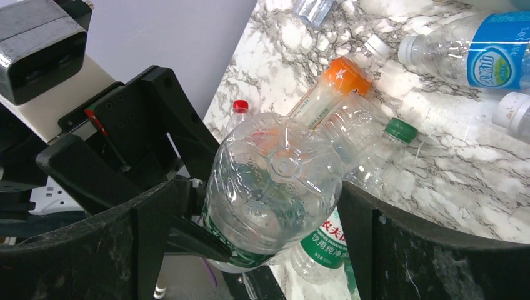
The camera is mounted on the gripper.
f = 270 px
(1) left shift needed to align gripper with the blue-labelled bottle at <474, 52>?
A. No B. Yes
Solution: A
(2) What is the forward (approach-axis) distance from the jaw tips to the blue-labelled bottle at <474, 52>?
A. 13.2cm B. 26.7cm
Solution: A
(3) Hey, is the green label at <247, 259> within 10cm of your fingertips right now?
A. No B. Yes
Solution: B
